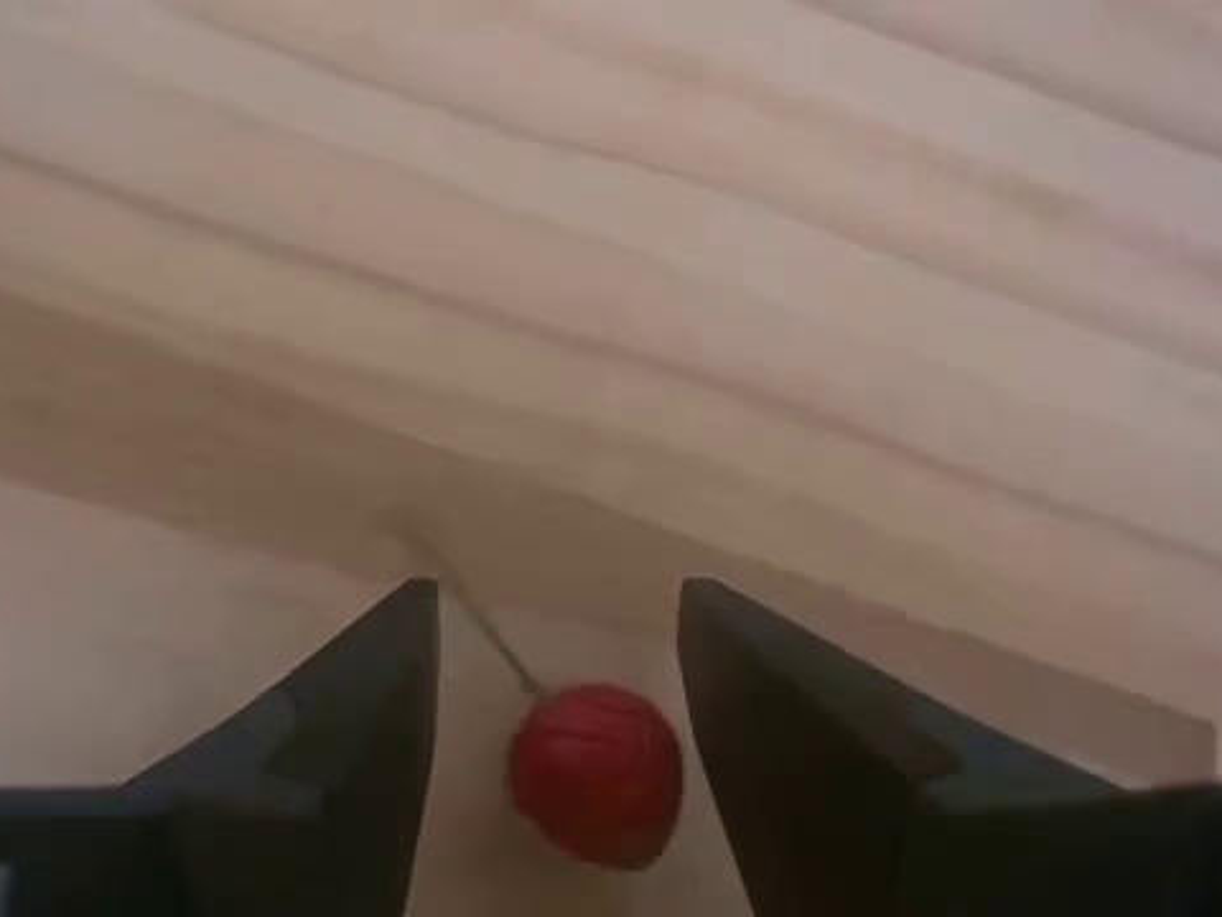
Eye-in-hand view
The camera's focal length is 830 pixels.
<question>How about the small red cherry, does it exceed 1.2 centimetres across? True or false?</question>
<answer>True.</answer>
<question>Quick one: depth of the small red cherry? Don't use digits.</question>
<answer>Ten centimetres.</answer>
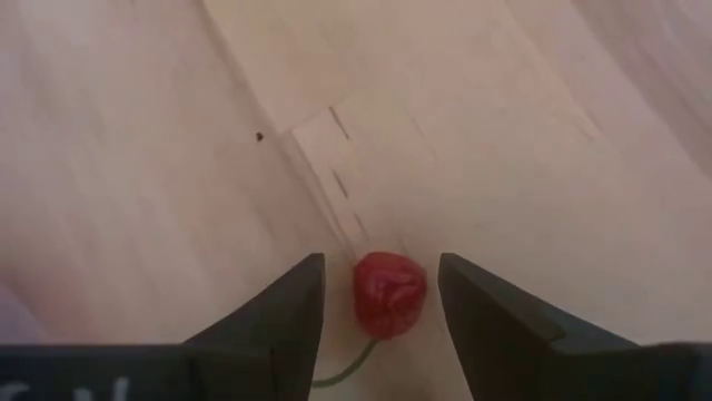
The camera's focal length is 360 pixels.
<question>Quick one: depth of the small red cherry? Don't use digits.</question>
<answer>Ten centimetres.</answer>
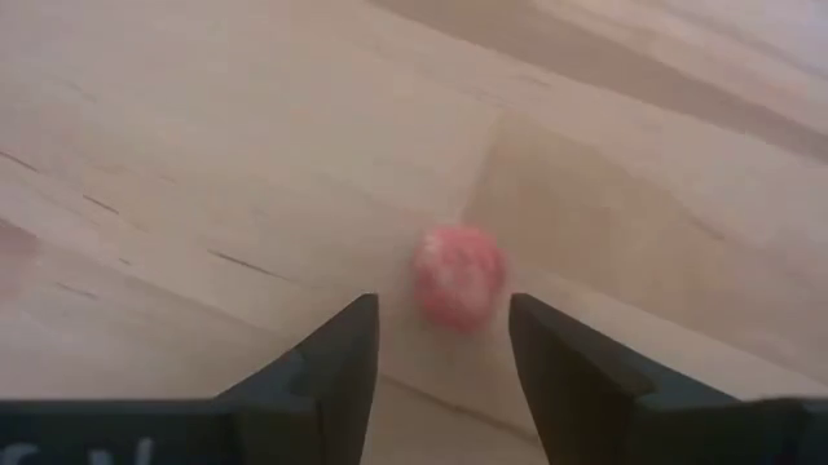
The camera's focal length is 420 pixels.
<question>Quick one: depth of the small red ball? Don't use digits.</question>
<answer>Twelve centimetres.</answer>
